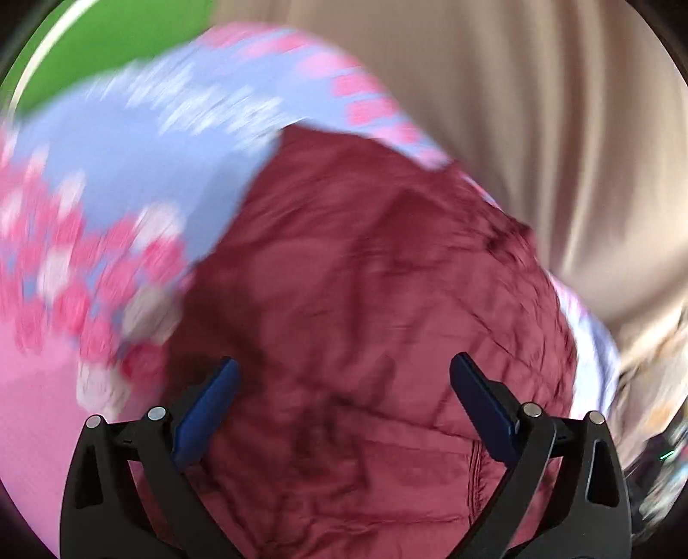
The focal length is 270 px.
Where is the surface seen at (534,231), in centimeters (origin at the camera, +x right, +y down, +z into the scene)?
(32.9, -8.9, 36.4)

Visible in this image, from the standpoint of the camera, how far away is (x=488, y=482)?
159 millimetres

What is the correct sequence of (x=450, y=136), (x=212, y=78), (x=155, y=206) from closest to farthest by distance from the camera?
(x=155, y=206) < (x=212, y=78) < (x=450, y=136)

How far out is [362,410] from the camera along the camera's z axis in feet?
0.502

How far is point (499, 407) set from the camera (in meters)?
0.070

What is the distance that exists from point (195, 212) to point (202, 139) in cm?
8.1

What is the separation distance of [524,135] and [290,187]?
1.004 ft

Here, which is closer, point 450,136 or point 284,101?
point 284,101

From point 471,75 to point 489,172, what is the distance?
0.486 ft

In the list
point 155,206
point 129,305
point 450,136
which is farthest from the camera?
point 450,136

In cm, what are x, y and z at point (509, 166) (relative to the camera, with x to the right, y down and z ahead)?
(23.5, -16.5, 29.4)

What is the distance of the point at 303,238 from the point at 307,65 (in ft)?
0.715

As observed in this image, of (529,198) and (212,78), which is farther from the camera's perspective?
(529,198)

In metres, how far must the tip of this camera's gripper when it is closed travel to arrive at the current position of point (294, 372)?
0.038

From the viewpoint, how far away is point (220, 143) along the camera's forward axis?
0.196 metres

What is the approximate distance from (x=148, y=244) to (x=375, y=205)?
185 millimetres

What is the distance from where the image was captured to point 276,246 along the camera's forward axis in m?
0.171

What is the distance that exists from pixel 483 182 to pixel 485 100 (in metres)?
0.132

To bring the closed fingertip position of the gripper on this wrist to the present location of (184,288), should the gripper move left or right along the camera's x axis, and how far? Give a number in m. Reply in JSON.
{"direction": "left", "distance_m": 0.101}

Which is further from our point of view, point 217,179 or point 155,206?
point 217,179

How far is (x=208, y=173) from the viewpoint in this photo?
0.609 ft

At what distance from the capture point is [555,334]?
0.938 ft

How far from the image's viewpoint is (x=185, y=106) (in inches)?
6.92

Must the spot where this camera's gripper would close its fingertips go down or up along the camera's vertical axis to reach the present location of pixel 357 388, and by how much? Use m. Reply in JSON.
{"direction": "down", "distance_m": 0.031}

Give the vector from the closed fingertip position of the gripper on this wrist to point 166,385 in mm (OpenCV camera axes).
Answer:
(-99, 23, -14)

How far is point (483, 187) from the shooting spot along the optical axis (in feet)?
1.131

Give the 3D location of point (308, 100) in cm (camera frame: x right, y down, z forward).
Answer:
(-3.8, -19.5, 23.4)
